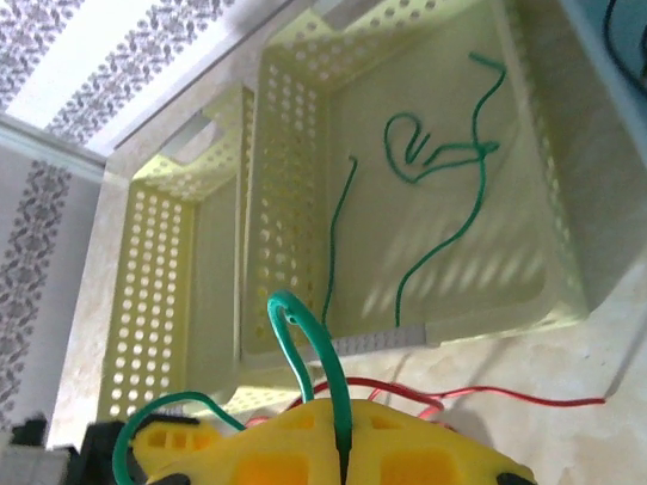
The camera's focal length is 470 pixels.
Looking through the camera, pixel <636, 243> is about 24 centimeters away.
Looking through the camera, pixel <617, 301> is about 24 centimeters away.
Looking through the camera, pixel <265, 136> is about 39 centimeters away.
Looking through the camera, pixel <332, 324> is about 37 centimeters away.
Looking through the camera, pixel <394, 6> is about 38 centimeters away.
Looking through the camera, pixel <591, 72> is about 29 centimeters away.
